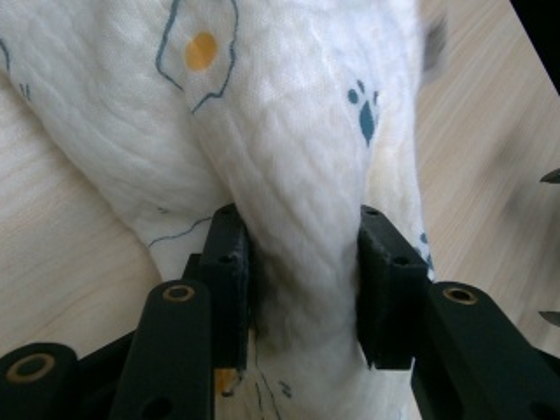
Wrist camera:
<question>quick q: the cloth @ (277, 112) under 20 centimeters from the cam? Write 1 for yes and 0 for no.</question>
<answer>1</answer>
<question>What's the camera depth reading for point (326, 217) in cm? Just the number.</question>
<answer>8.6</answer>
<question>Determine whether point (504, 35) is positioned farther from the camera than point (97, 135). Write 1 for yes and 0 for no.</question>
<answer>1</answer>
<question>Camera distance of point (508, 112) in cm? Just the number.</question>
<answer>27.4</answer>
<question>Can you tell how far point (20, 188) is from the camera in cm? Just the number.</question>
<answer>10.9</answer>
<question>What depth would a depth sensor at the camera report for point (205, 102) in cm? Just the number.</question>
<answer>9.3</answer>
